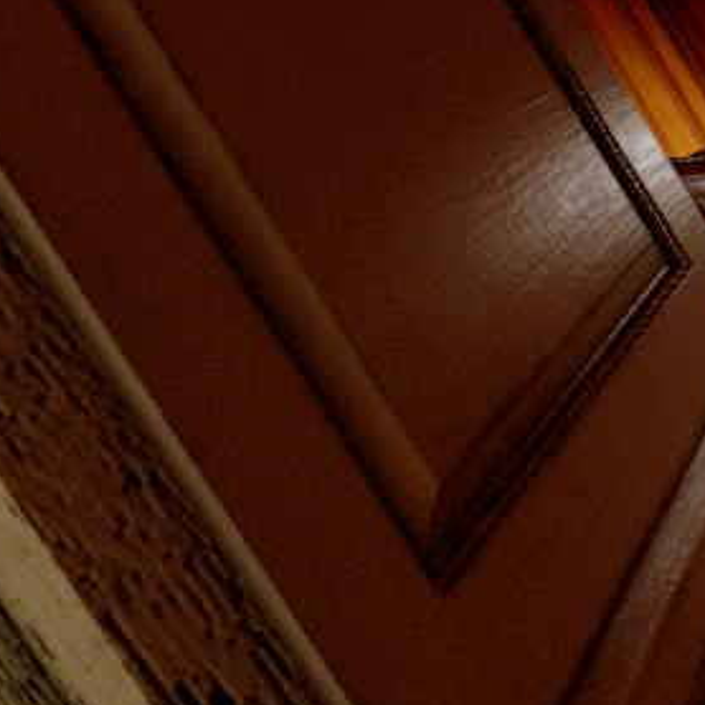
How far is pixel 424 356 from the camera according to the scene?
0.81 meters

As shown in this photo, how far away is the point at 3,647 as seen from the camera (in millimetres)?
604

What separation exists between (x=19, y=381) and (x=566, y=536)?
572 mm

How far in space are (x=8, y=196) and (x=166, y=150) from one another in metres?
0.17

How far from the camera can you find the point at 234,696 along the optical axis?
0.57 m

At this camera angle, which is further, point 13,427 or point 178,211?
point 178,211

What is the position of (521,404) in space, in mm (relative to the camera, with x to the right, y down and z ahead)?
(173, 57, 897)

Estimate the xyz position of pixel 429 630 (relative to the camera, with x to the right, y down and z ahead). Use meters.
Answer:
(0.06, 0.23, 0.68)

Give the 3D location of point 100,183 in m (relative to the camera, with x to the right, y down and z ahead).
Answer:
(-0.20, -0.13, 0.61)

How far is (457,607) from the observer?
2.34 feet

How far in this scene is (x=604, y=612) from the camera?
2.81 feet

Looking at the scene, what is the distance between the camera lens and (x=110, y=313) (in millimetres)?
575

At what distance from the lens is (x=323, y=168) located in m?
0.80

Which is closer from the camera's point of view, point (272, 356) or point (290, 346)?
point (272, 356)

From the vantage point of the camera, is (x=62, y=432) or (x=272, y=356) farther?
(x=272, y=356)

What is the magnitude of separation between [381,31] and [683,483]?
0.68 metres

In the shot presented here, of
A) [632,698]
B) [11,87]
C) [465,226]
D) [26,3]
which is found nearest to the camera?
[11,87]

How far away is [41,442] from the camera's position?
538 mm

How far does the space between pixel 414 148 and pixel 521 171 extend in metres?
0.20

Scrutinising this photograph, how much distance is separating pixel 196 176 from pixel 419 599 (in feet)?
1.35

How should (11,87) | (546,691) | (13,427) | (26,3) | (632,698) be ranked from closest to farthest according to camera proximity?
(13,427), (11,87), (26,3), (546,691), (632,698)

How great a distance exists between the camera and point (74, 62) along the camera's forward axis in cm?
64

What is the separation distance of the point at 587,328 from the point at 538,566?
0.35 metres
